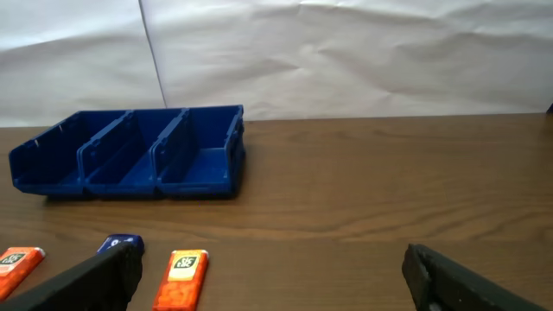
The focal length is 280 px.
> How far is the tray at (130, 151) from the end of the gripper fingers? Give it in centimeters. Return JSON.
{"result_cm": 41.8}
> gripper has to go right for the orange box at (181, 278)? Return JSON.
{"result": false}
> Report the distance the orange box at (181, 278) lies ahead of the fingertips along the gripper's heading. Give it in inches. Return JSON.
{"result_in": 4.3}
